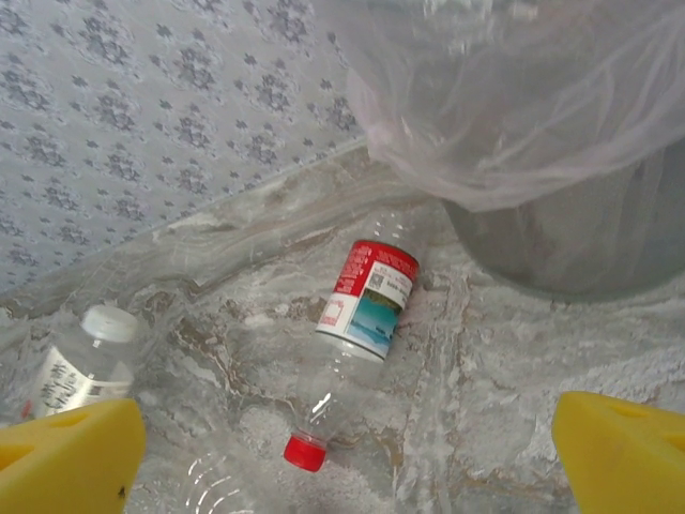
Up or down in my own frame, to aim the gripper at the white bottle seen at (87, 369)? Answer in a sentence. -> In the gripper's own frame, pointing straight at the white bottle seen at (87, 369) requires the gripper to move down.
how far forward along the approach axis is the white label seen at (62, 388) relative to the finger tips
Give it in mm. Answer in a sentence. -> Along the tool axis, the white label seen at (62, 388) sits beyond the tool tip by 183 millimeters.
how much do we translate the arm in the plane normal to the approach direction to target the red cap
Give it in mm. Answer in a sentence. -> For a straight-on approach to the red cap, shift the end effector 32 millimeters left and 201 millimeters down.
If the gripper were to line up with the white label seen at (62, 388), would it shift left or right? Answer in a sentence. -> To center on the white label seen at (62, 388), the arm must translate left.
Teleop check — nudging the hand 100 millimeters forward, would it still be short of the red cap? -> yes
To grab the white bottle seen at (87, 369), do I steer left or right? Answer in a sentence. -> Horizontally, the white bottle seen at (87, 369) is offset from the gripper to the left.
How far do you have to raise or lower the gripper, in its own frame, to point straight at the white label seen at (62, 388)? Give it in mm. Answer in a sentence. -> The gripper's vertical error to the white label seen at (62, 388), expressed in its own frame, is 161 millimeters down.
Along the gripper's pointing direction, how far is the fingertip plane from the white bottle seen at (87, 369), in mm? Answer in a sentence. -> Only counting the approach direction, the white bottle seen at (87, 369) is forward of the fingertip plane by 191 millimeters.
